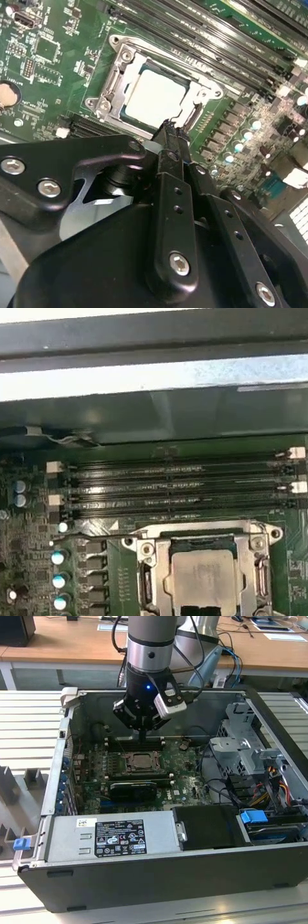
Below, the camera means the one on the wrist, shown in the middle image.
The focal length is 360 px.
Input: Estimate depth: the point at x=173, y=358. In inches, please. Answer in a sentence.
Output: Looking through the camera, the point at x=173, y=358 is about 3.4 inches away.
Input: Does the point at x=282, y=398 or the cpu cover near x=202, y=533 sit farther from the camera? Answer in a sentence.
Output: Ranking the point at x=282, y=398 and the cpu cover near x=202, y=533 by depth, the farther comes out as the cpu cover near x=202, y=533.
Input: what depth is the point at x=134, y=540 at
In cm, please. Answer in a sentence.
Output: Along the camera's viewing axis, the point at x=134, y=540 is 23.2 centimeters out.
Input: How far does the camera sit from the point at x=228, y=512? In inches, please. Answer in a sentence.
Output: The range from the camera to the point at x=228, y=512 is 8.9 inches.
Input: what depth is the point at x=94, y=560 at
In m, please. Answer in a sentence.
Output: The camera is separated from the point at x=94, y=560 by 0.227 meters.
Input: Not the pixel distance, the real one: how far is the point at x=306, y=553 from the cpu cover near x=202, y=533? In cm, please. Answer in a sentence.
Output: Going straight from the point at x=306, y=553 to the cpu cover near x=202, y=533 covers 6.8 centimeters.
